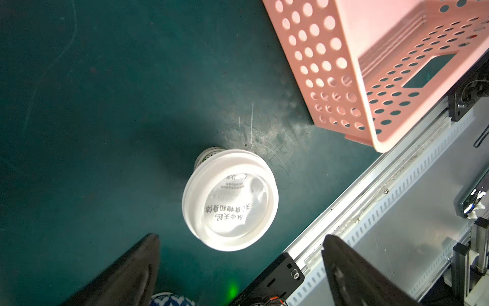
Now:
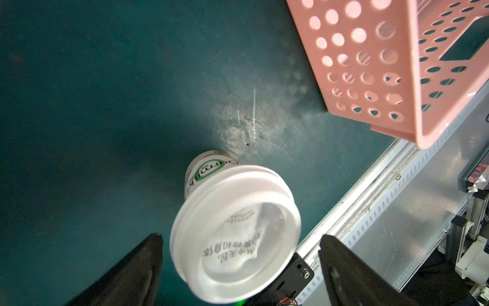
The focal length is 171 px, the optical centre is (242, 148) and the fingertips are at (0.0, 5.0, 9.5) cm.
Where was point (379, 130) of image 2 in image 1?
[351, 138]
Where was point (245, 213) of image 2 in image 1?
[237, 184]
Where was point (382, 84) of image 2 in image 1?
[346, 101]
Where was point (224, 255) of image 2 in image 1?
[220, 215]
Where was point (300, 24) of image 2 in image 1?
[289, 55]
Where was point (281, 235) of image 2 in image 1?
[263, 207]
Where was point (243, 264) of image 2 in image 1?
[234, 227]
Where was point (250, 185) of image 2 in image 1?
[242, 160]
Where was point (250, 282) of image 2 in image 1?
[239, 240]
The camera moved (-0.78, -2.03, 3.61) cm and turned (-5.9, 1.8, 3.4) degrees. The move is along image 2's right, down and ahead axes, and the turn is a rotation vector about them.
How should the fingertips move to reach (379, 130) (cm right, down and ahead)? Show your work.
Match in image 1: (351, 138)
Lens distortion: small
Corrected for the turn = (351, 138) rotated by (5.9, -1.8, -3.4) degrees = (344, 114)
Disparity in x = 344 - 379 = -35 px
Pixels from centre = 344 - 242 = 102 px
Depth = (focal length × move right - pixels from centre × move ahead) / disparity = (171 × (-0.78) - 102 × 3.61) / (-35) = (-133.38 - 368.22) / (-35) = -501.6 / (-35) = 14.3 cm
Right of the camera = (x - centre x) × depth / focal length = (379 - 242) × 14.3 / 171 = 11.5 cm
Down from the camera = (y - centre y) × depth / focal length = (130 - 148) × 14.3 / 171 = -1.5 cm
Offset = (right, down, depth) - fingertips = (11.5, -1.5, 14.3) - (0.0, 5.0, 9.5) = (11.5, -6.5, 4.8) cm
Between the fingers? no
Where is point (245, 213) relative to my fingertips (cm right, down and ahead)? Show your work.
Match in image 1: (237, 184)
Lens distortion: small
Corrected for the turn = (237, 184) rotated by (5.9, -1.8, -3.4) degrees = (233, 166)
Disparity in y = 166 - 213 = -47 px
Pixels from centre = 166 - 148 = 18 px
Depth = (focal length × move down - pixels from centre × move ahead) / disparity = (171 × (-2.03) - 18 × 3.61) / (-47) = (-347.13 - 64.98) / (-47) = -412.11 / (-47) = 8.8 cm
Right of the camera ≈ 0.2 cm
Down from the camera ≈ 3.1 cm
Offset = (right, down, depth) - fingertips = (0.2, 3.1, 8.8) - (0.0, 5.0, 9.5) = (0.2, -1.9, -0.7) cm
Between the fingers? no
